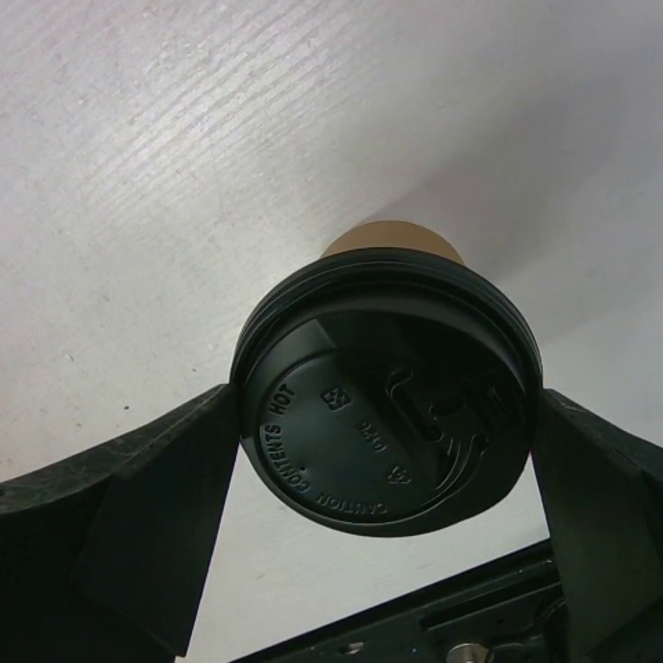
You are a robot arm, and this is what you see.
How far left/right must the TCP travel to sit in line with the takeout coffee at 386,401? Give it in metres.
right by 0.001 m
